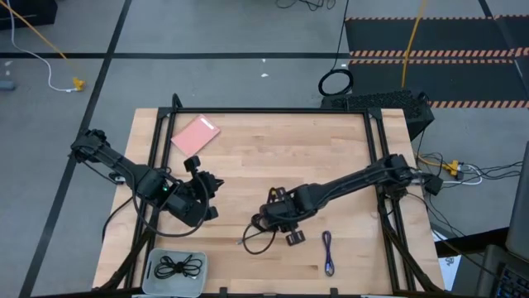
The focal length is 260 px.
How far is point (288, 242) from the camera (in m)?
0.783
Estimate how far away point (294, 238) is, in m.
0.788
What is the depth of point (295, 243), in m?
0.783
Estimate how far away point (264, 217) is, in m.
0.719
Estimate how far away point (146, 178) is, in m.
0.598
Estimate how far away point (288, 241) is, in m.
0.784
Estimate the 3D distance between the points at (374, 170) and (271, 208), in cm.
27.2
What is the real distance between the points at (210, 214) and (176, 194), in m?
0.128
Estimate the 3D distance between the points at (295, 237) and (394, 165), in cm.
34.8
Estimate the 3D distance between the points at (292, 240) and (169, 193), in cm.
38.6
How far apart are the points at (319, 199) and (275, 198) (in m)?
0.205
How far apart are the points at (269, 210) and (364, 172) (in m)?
0.259
